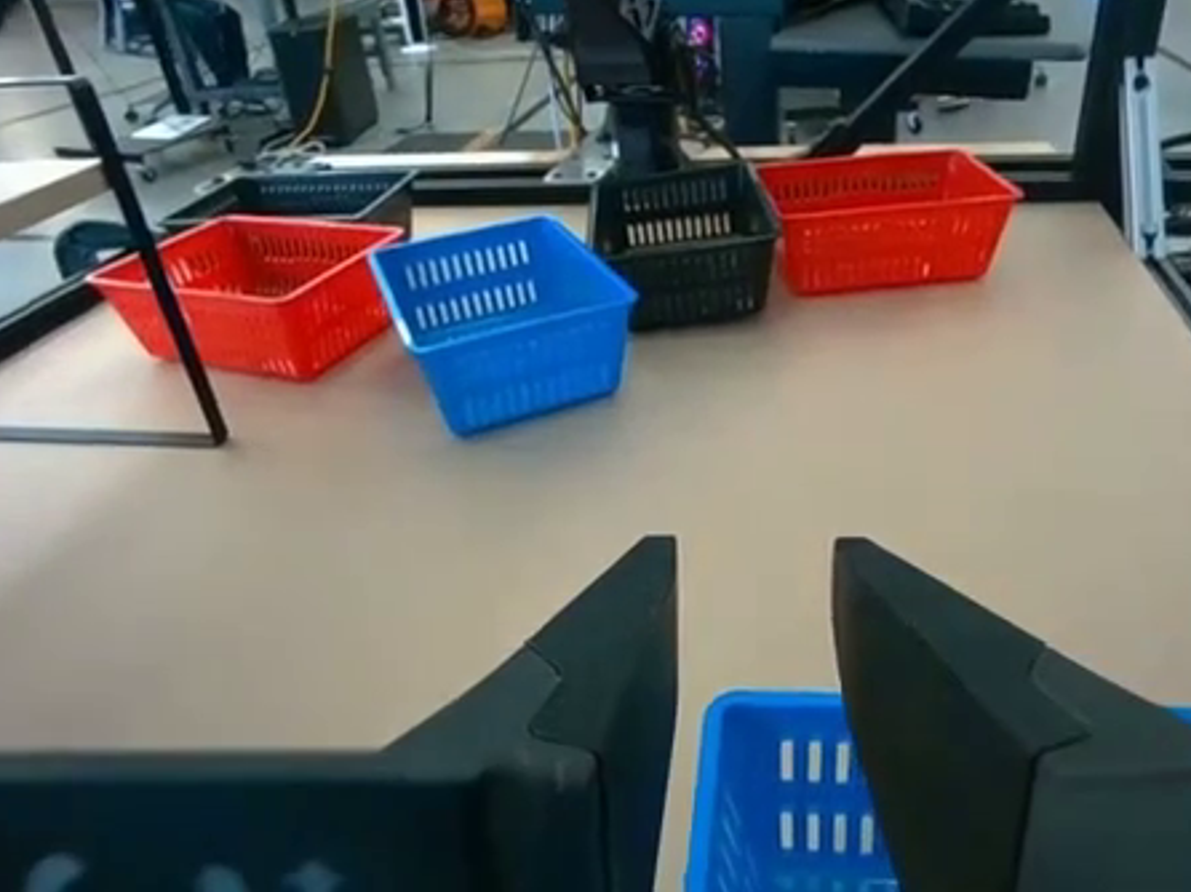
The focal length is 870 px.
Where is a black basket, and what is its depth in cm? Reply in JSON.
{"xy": [383, 204], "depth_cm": 61.0}
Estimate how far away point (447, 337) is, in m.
0.527
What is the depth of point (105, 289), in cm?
50.0
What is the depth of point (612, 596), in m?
0.086
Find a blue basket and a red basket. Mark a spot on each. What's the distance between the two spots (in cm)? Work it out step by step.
Blue basket: pixel (506, 297), depth ≈ 54.8 cm
Red basket: pixel (893, 214), depth ≈ 52.7 cm
Offset across the image ≈ 24.5 cm
Depth offset = 54.8 - 52.7 = 2.1 cm
Distance = sqrt(offset across the image^2 + depth offset^2) = sqrt(24.5^2 + 2.1^2) = 24.6 cm
